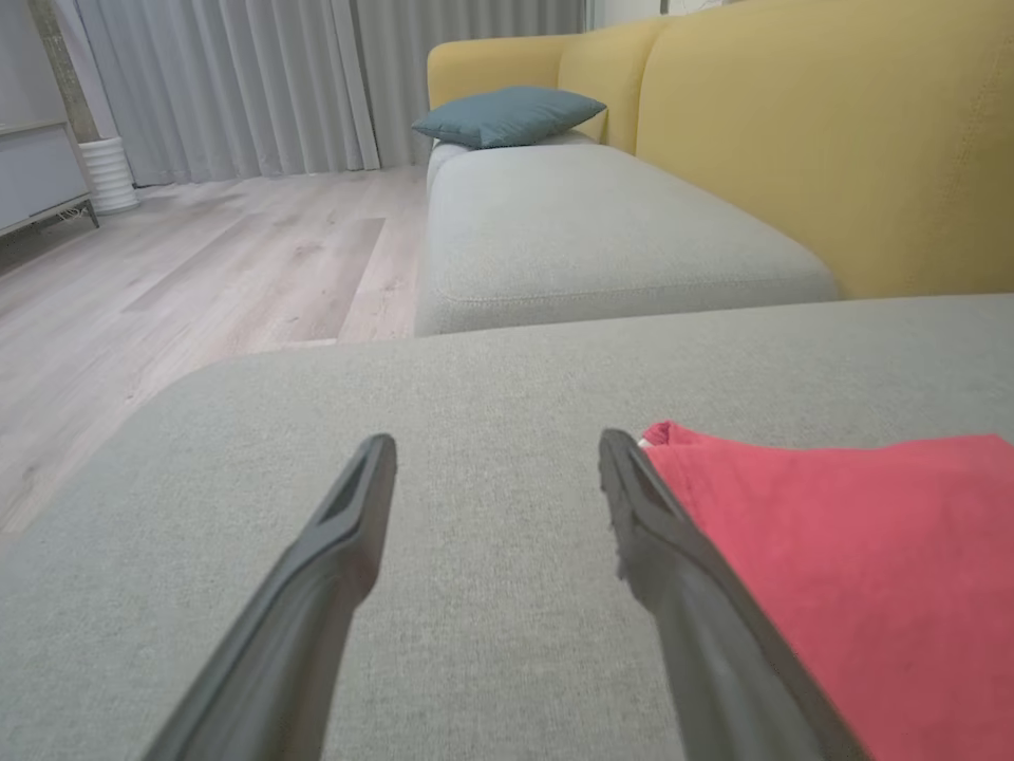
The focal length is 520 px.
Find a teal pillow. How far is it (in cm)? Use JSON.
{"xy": [507, 117], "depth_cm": 155.9}
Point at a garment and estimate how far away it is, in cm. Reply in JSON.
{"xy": [962, 598], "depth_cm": 18.1}
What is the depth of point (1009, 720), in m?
0.157
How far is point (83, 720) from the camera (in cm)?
20.3
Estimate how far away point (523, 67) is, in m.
2.465
